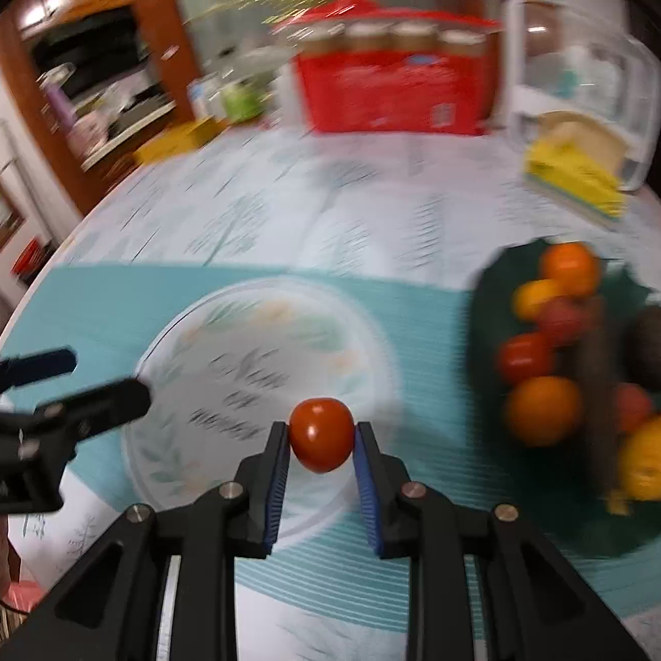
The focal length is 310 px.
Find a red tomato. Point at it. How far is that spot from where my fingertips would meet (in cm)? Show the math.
Where the fingertips would meet: pixel (323, 435), depth ≈ 12.9 cm
Red tomato: pixel (322, 433), depth ≈ 11.0 cm
Ahead = object depth - fingertip depth = 11.0 - 12.9 = -1.9 cm
Right of the fingertips ≈ 0.0 cm
Down from the fingertips ≈ -0.6 cm
Total distance = √(ahead² + right² + down²) = √((-1.9)² + 0.0² + (-0.6)²) = 2.0 cm
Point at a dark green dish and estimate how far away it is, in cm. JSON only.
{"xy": [487, 316], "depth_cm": 18.0}
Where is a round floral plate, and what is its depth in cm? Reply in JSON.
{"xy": [198, 366], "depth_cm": 21.9}
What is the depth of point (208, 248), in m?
0.29
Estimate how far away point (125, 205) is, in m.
0.43
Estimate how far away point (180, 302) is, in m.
0.26
